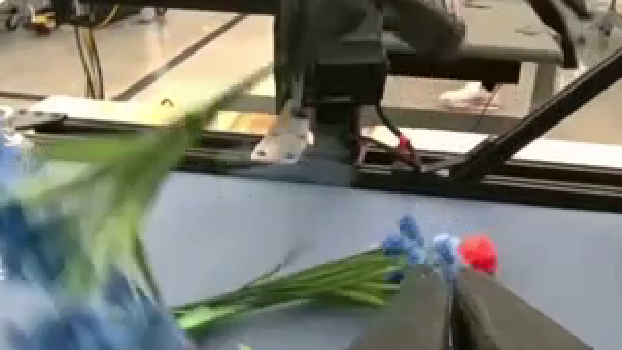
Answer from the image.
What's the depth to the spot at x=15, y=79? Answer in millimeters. 3487 millimeters
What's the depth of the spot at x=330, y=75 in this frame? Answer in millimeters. 648 millimeters
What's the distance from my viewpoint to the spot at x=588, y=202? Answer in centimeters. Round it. 65 centimeters
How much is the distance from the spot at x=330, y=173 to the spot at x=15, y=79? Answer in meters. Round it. 3.19 meters
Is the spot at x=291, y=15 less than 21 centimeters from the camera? no
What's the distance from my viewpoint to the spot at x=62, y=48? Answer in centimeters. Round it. 397 centimeters
